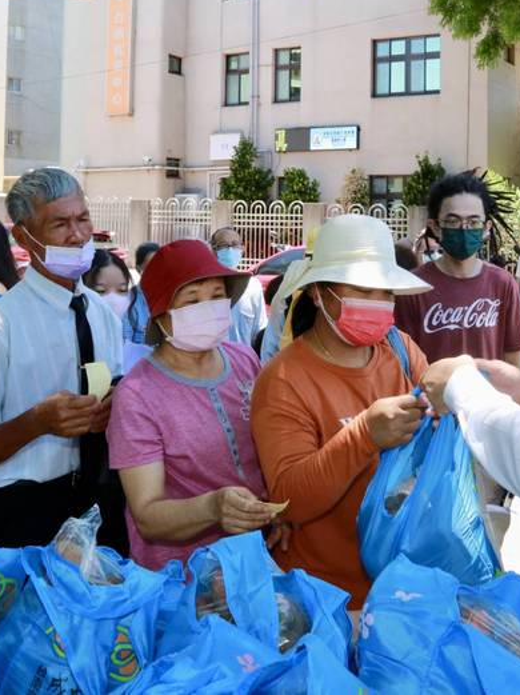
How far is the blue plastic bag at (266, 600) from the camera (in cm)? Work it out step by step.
Edge pixels: (164, 613), (351, 624)
Real span ≈ 37.4 cm
Apparent span = sqrt((351 - 164)^2 + (624 - 613)^2) = 187 px
Focal length ≈ 900 px
Depth = focal length * real span / apparent span = 900 * 37.4 / 187 = 180.0 cm
